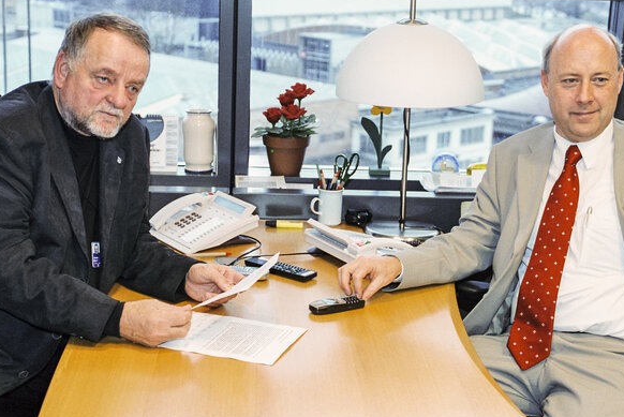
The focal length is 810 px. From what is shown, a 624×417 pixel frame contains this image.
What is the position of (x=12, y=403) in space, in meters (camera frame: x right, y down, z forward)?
(-0.69, 0.45, 1.85)

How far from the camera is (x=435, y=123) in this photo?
3313mm

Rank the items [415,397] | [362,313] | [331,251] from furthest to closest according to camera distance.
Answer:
[331,251], [362,313], [415,397]

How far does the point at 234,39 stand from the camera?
299cm

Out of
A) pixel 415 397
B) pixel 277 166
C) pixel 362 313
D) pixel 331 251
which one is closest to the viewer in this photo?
pixel 415 397

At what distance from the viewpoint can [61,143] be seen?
1.92 metres

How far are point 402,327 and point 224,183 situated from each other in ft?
4.40

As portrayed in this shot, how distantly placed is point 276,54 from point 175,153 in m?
0.56

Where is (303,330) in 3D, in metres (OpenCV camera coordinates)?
(-0.02, 0.27, 1.81)

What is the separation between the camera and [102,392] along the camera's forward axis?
57.6 inches

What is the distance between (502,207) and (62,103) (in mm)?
1265

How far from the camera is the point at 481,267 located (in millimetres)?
2377

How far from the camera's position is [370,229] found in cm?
267

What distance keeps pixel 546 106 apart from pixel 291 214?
1.19 meters

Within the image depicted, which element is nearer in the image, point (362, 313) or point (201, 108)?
point (362, 313)

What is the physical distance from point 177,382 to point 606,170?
4.46 feet

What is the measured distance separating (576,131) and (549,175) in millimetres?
152

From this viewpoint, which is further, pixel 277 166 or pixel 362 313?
pixel 277 166

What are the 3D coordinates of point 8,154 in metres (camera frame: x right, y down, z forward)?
(-0.68, -0.12, 1.79)

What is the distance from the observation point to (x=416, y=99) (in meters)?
2.36

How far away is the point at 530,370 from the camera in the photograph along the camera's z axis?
2.09 m

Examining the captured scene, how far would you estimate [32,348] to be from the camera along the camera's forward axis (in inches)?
73.5
